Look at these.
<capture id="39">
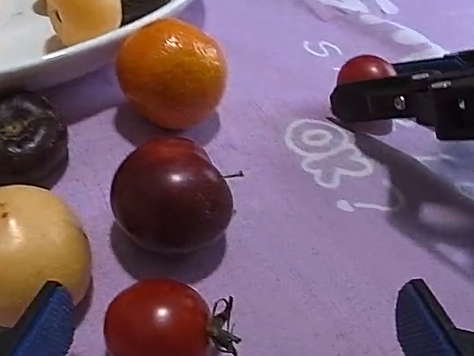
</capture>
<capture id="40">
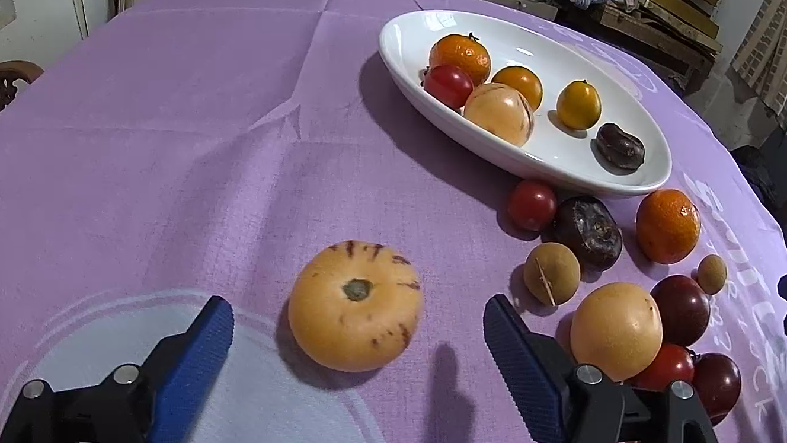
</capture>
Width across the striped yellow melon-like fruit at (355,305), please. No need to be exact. Around 42 mm
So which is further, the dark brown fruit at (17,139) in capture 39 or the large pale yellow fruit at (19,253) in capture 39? The dark brown fruit
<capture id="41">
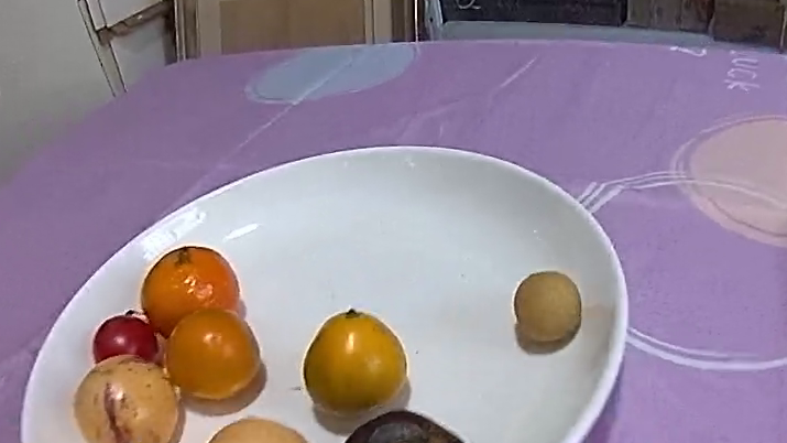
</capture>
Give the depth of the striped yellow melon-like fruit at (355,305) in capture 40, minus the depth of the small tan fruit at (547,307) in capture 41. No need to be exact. -150 mm
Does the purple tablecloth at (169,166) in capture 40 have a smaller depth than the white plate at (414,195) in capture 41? Yep
